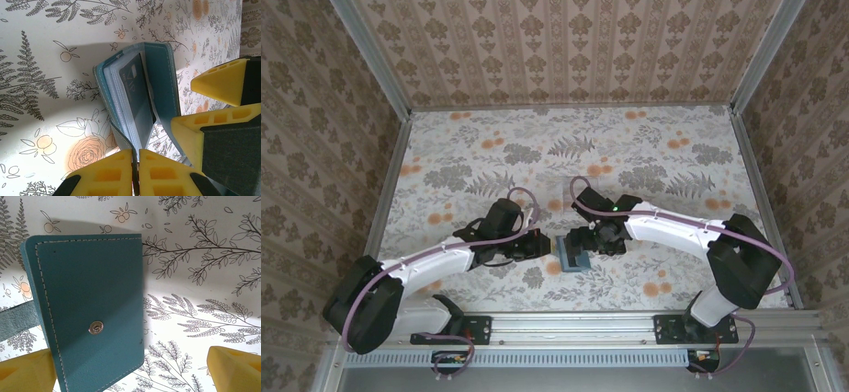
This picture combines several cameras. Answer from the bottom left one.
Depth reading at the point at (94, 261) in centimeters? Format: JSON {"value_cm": 8.7}
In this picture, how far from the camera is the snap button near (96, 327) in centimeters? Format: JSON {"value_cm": 9.7}
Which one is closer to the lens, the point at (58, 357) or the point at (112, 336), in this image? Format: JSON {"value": "point at (58, 357)"}
